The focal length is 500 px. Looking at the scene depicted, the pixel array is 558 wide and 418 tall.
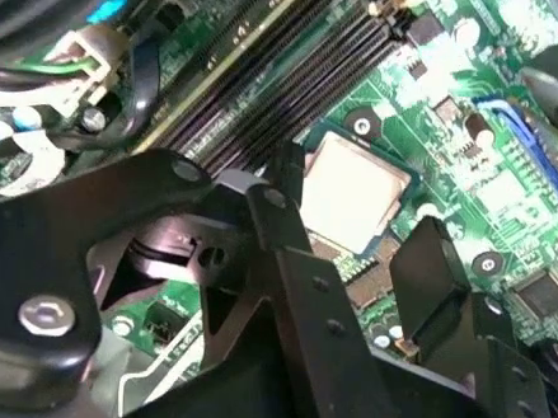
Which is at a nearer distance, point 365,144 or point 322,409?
point 322,409

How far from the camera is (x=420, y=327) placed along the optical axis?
0.125 meters

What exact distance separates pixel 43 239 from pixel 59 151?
7.5cm

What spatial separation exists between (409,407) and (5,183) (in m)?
0.147

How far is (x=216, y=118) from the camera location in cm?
15.1

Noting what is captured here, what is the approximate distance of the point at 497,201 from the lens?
0.557ft

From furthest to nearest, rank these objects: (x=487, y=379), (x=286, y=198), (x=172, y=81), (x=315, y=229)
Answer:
(x=315, y=229), (x=172, y=81), (x=286, y=198), (x=487, y=379)

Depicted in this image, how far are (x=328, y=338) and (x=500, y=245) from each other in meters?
0.128

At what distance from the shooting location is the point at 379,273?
7.23 inches

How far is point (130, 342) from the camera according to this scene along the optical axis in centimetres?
21.6

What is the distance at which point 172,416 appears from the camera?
0.202 ft

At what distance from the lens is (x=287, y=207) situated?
0.111 m

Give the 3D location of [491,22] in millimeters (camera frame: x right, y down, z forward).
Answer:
(60, -53, 140)

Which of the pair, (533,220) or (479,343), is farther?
(533,220)

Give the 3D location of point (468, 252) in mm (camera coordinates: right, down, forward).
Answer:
(70, 16, 181)

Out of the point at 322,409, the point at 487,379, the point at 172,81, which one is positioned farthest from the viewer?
the point at 172,81

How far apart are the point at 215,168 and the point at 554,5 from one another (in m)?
0.109

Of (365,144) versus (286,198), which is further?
(365,144)

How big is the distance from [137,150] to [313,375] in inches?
2.95

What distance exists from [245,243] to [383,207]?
0.229ft

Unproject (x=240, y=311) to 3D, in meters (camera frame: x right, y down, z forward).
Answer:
(-0.007, 0.019, 0.094)

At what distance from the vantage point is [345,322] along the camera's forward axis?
3.15 inches

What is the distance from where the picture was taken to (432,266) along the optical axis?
133 mm
